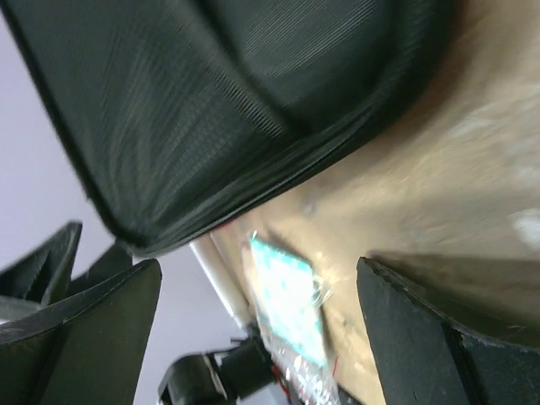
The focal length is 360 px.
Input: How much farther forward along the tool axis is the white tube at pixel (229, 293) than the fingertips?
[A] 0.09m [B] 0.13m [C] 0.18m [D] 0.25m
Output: [C]
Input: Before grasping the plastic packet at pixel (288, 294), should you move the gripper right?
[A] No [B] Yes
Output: [B]
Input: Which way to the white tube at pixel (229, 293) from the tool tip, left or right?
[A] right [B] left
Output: [B]
